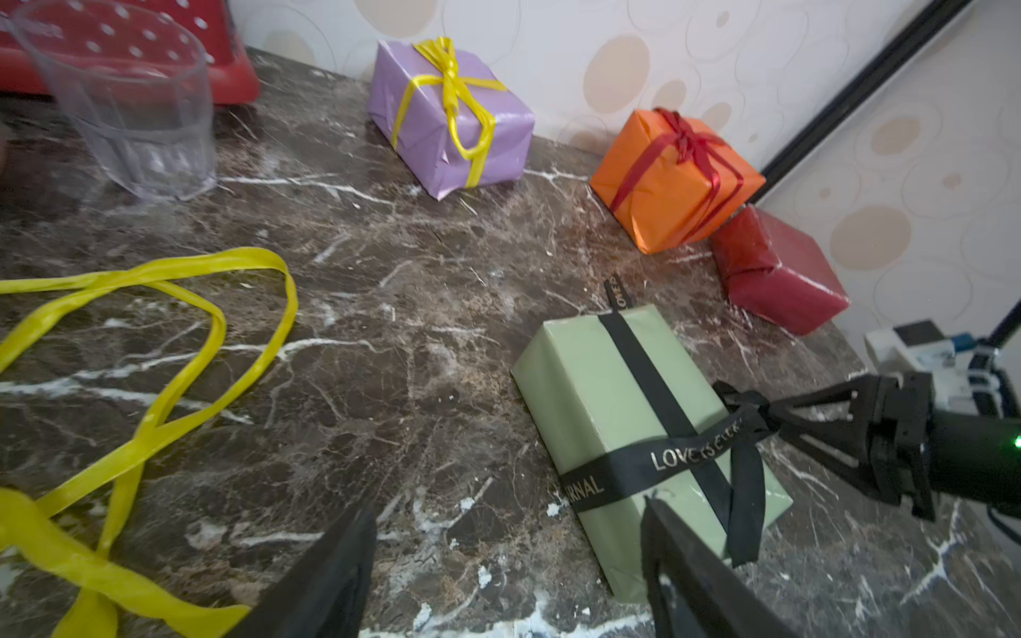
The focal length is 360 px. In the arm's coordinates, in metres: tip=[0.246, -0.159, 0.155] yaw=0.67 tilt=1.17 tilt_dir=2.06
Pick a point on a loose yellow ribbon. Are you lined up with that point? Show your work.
Loose yellow ribbon: at (147, 431)
Where the gripper would land, going straight down: (405, 573)
Gap right in the image ≈ -0.146 m
Gap up in the image ≈ 0.054 m
Image right, in the arm's axes = (cos(yaw), sin(yaw)) = (cos(0.67), sin(0.67)) = (0.784, 0.621)
Image up, in the arm's axes = (-sin(yaw), cos(yaw)) = (-0.621, 0.784)
Move = gap right × image right + gap up × image up = -0.146 × (0.784, 0.621) + 0.054 × (-0.621, 0.784) = (-0.148, -0.048) m
Target = tip + move = (0.246, -0.159) + (-0.148, -0.048) = (0.098, -0.207) m
Distance to move = √((-0.148)² + (-0.048)²) = 0.156 m
Lined up (within 0.02 m)? 0.156 ≥ 0.02, so no
